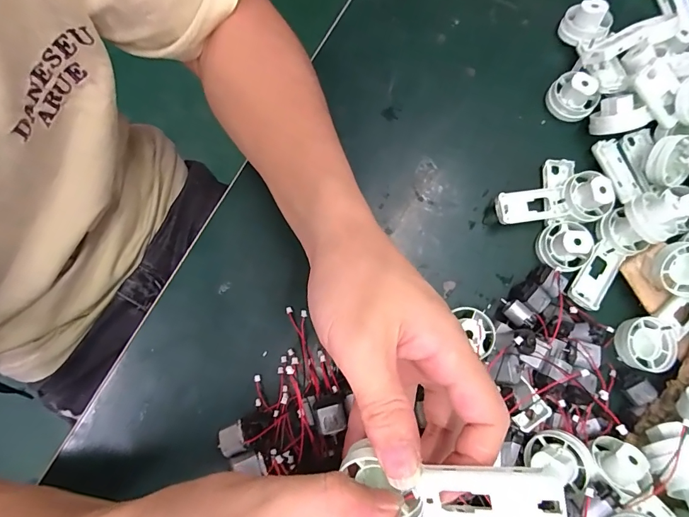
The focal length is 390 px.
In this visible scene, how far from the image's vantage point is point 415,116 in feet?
1.11

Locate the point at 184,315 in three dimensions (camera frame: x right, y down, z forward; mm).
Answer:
(-123, 44, 300)

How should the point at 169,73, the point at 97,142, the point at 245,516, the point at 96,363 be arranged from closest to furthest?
the point at 245,516 < the point at 97,142 < the point at 96,363 < the point at 169,73

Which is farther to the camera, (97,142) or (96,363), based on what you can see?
(96,363)

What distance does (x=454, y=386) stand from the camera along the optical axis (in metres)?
0.17

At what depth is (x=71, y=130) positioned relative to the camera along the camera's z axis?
271mm

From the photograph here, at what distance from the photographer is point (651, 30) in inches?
12.52

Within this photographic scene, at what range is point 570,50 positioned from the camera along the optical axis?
1.170ft

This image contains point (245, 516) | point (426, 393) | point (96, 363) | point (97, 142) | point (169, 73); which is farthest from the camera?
point (169, 73)

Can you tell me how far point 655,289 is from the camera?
12.31 inches

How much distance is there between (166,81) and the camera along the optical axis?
1.06m

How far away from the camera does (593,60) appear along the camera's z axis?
1.039 feet

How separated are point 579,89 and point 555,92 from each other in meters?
0.02

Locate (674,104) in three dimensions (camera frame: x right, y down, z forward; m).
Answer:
(0.263, -0.123, 0.312)

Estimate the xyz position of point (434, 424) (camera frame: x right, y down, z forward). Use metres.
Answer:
(0.046, 0.085, 0.199)

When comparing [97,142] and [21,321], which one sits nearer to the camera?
[97,142]

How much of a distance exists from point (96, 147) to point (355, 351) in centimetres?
25.4

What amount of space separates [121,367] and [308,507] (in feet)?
0.67

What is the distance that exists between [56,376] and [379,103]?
0.44m

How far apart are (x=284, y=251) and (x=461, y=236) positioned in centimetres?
14.5

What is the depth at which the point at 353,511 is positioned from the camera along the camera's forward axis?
0.16 m

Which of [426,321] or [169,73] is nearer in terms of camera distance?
[426,321]

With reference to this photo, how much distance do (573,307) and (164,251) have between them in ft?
1.30
